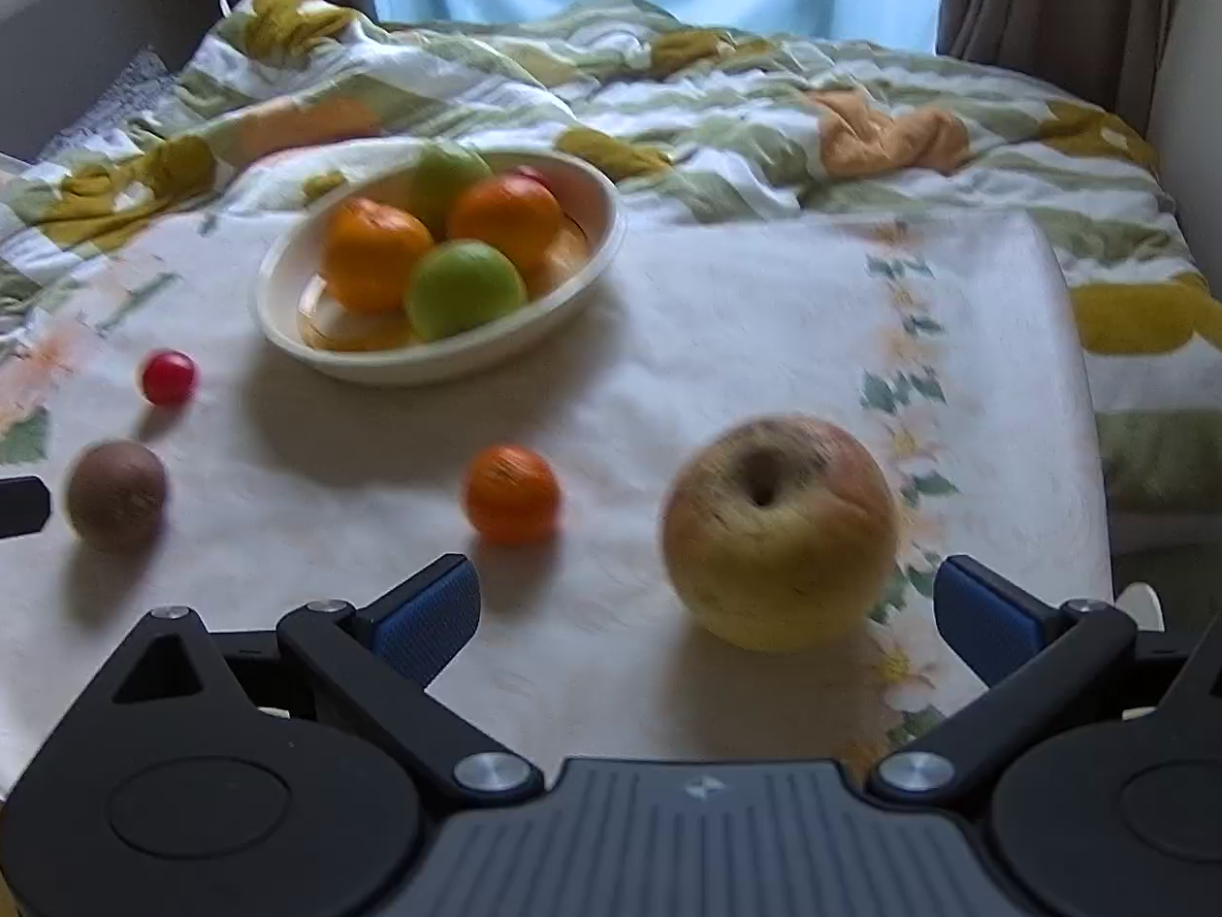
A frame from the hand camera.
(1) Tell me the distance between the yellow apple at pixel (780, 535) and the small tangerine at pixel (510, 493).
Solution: 9.7 centimetres.
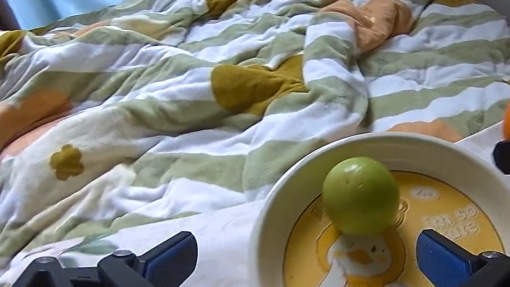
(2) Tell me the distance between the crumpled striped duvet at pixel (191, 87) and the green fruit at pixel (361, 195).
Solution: 46.0 centimetres.
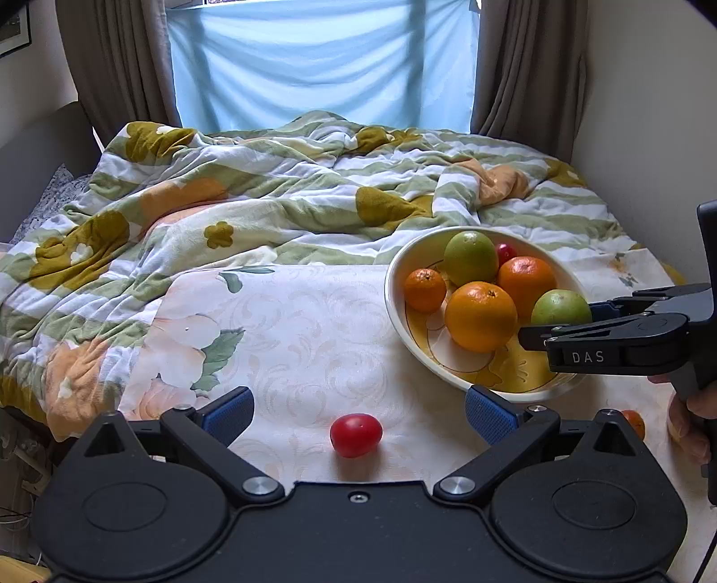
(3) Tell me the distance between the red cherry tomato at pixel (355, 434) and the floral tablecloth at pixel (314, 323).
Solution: 11.6 centimetres.
